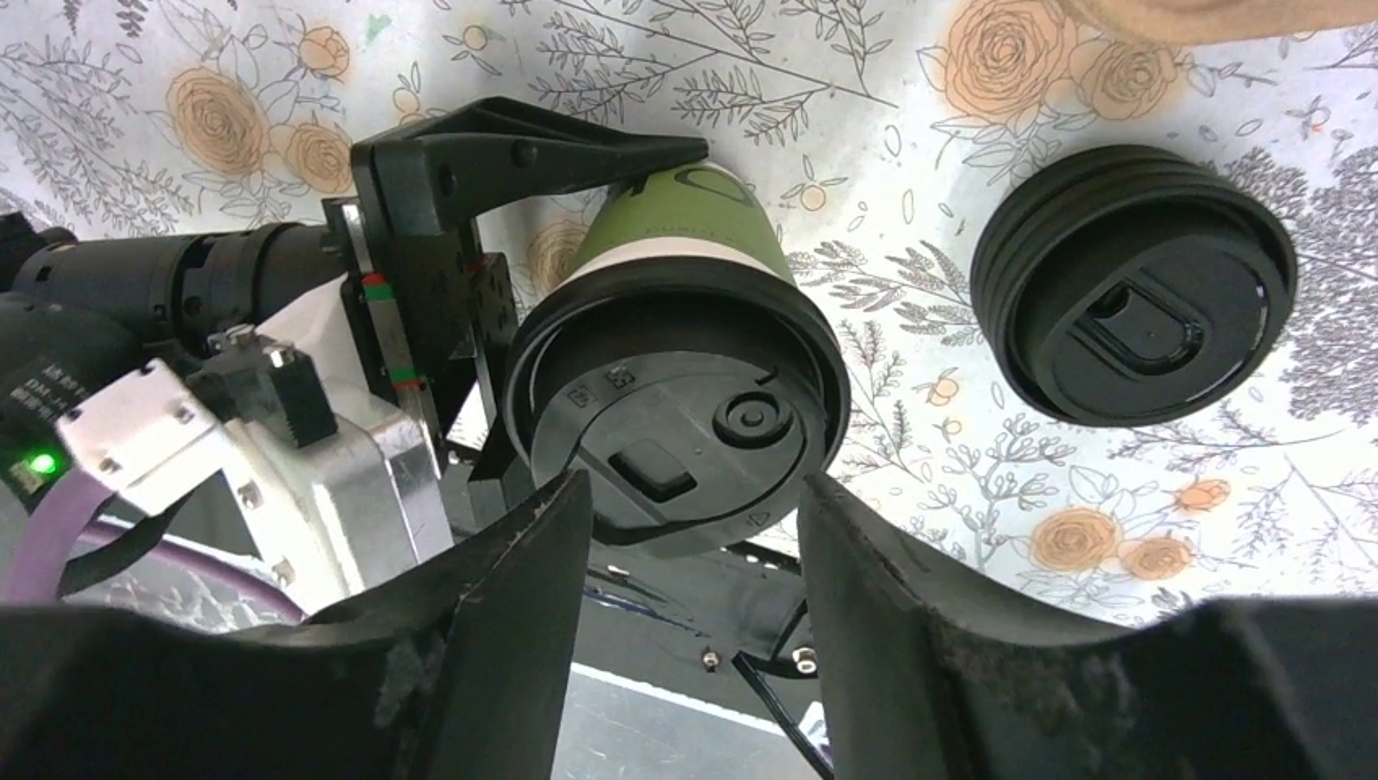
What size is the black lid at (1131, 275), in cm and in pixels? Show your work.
Physical span ≈ 9.3 cm
Opposite edges: (1073, 158), (1198, 408)
Apparent span = sqrt((1198 - 1073)^2 + (408 - 158)^2) = 280 px
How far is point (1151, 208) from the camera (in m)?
0.21
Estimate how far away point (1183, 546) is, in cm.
32.4
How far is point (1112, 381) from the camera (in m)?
0.23
